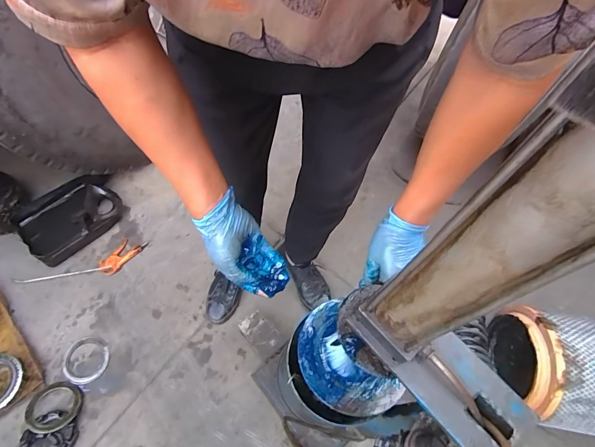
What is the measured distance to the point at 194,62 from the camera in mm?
458

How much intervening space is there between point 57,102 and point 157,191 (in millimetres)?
476

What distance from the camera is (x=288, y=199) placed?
4.410 feet

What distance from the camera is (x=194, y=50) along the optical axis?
1.487ft

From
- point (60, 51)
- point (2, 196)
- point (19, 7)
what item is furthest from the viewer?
point (2, 196)

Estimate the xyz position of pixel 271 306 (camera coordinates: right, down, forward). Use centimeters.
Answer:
(-8.3, 25.0, 104.8)

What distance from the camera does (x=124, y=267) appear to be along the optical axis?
1054mm

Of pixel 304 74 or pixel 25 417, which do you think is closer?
pixel 304 74

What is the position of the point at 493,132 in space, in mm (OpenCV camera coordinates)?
(206, -96, 387)

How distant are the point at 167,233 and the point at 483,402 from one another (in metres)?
0.989

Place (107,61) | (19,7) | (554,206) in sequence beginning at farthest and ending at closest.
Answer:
(107,61) → (19,7) → (554,206)

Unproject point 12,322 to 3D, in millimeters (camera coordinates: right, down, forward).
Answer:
(-824, 285, 942)

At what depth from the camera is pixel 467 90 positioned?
36.6 centimetres

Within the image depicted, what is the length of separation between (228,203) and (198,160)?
0.071 m

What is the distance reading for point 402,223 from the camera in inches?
19.74

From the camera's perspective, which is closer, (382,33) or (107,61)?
(382,33)

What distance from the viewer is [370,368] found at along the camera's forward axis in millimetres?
442

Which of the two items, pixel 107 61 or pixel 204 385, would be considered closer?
pixel 107 61

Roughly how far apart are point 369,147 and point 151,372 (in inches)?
32.06

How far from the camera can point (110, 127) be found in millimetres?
974

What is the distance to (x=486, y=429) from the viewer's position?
0.384 metres

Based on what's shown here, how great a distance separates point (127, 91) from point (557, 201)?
13.63 inches

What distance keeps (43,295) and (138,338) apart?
323mm
